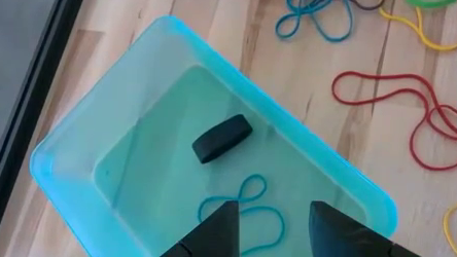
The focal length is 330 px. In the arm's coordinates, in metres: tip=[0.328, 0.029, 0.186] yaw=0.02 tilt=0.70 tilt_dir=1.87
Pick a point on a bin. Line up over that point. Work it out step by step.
Bin: pixel (89, 159)
Spot straight below the gripper: (308, 247)
Gap right in the picture ≈ -0.218 m
Gap up in the picture ≈ 0.090 m
Picture right, in the arm's axes = (cos(yaw), sin(yaw)) = (cos(0.02), sin(0.02)) = (1.000, 0.020)
Picture up, in the arm's axes = (-sin(yaw), cos(yaw)) = (-0.020, 1.000)
Move = gap right × picture right + gap up × picture up = -0.218 × (1.000, 0.020) + 0.090 × (-0.020, 1.000) = (-0.220, 0.086) m
Target = tip + move = (0.328, 0.029) + (-0.220, 0.086) = (0.108, 0.115) m
Distance to move = √((-0.220)² + 0.086²) = 0.236 m
Lined up before the move (within 0.02 m)? 0.236 ≥ 0.02, so no
